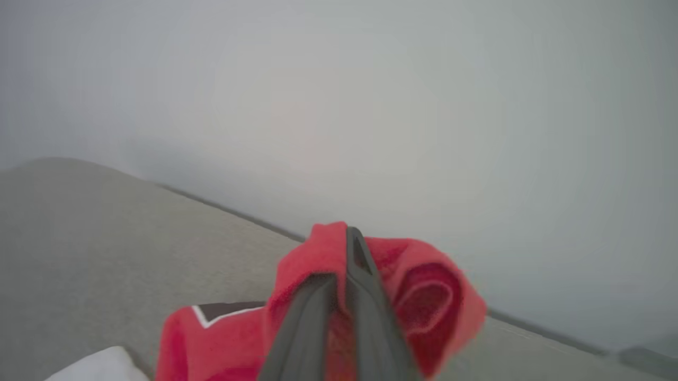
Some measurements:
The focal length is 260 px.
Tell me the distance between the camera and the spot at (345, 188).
Depth: 13.7 inches.

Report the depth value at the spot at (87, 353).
About 7.9 inches from the camera.

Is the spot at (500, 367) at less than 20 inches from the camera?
Yes

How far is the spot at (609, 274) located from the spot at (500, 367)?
approx 6.1 inches

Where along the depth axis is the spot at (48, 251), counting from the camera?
The depth is 10.4 inches.

